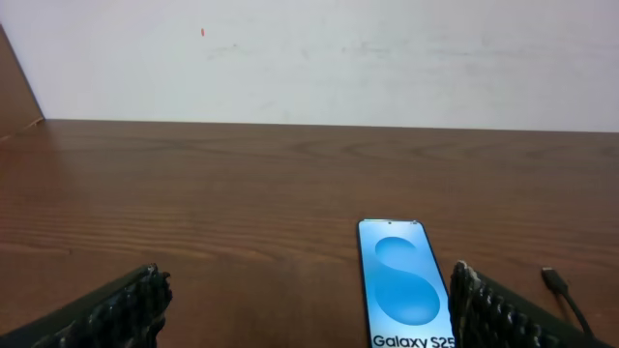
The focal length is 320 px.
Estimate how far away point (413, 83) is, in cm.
57.1
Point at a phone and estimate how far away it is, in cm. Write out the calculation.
Location: (404, 290)
Edges: (363, 289), (442, 279)
Size in pixels = √((442 - 363)² + (289 - 279)²) = 80 px
Physical size ≈ 7.5 cm
Depth = focal length · physical size / size in pixels = 320 · 7.5 / 80 = 30.0 cm
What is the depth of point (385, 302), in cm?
27.1
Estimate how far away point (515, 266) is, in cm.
31.6
